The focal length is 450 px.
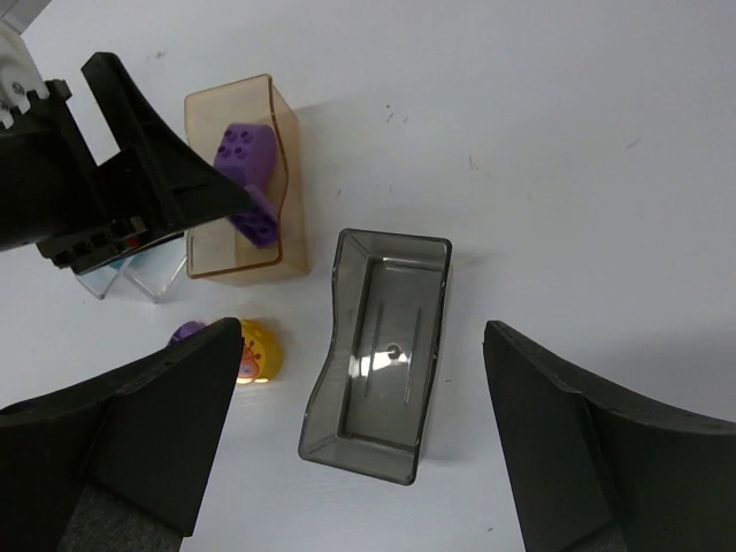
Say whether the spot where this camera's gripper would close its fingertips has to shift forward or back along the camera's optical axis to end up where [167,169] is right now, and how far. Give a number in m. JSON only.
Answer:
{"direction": "forward", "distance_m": 0.112}

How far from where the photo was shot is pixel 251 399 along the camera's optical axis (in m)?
0.380

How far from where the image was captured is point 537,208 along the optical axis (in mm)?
355

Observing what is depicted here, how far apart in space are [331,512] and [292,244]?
0.210 metres

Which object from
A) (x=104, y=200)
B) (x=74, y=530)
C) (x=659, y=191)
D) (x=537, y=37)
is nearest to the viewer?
(x=74, y=530)

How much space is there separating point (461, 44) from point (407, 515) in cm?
39.3

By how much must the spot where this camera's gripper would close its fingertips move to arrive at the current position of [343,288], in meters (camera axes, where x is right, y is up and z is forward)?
(-0.020, 0.008, 0.183)

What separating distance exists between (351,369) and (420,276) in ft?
0.306

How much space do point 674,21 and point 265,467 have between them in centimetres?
48.9

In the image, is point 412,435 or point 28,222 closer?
point 28,222

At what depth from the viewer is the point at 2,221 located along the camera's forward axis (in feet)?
0.679

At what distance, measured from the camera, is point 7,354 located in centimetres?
44.9

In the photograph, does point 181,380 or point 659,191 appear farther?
point 659,191

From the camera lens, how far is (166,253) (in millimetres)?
428

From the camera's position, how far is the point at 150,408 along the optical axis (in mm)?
92

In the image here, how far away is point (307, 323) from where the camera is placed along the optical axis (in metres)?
0.381

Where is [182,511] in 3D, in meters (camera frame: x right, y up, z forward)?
(-0.047, -0.057, 0.107)

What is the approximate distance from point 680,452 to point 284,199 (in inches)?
12.95

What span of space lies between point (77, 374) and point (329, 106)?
0.348 meters

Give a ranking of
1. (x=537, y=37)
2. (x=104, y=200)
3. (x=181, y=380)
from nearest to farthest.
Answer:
(x=181, y=380) → (x=104, y=200) → (x=537, y=37)

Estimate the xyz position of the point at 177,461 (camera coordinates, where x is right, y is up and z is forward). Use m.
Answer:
(-0.047, -0.044, 0.104)

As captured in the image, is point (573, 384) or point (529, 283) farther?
point (529, 283)

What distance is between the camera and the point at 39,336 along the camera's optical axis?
1.458ft

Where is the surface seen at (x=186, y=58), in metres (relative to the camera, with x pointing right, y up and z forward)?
(-0.201, 0.225, 0.469)

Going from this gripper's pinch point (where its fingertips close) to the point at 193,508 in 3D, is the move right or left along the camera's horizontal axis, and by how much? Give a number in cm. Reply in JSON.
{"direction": "left", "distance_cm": 4.1}

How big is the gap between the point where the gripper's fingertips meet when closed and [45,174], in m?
0.188

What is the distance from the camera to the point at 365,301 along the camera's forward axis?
372 millimetres
